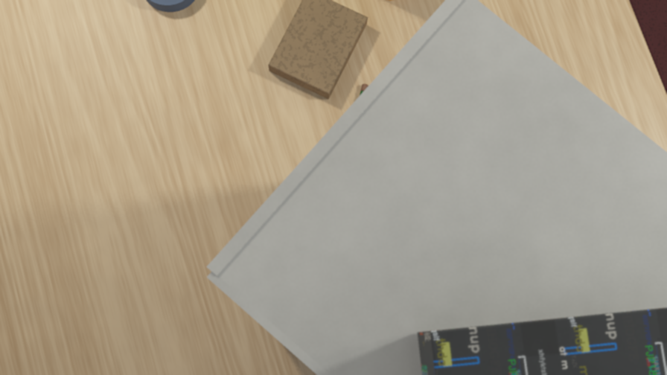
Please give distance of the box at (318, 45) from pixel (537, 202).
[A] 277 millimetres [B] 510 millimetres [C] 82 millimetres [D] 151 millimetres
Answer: B
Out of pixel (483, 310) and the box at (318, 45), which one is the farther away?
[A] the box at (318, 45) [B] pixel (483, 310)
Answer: A
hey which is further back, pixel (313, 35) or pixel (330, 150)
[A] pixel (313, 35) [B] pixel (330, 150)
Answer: A
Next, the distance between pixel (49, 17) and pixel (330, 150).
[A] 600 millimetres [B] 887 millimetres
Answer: A
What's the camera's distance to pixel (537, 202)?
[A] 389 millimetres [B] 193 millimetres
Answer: A
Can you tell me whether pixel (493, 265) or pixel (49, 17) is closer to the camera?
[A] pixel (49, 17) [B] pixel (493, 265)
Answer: B
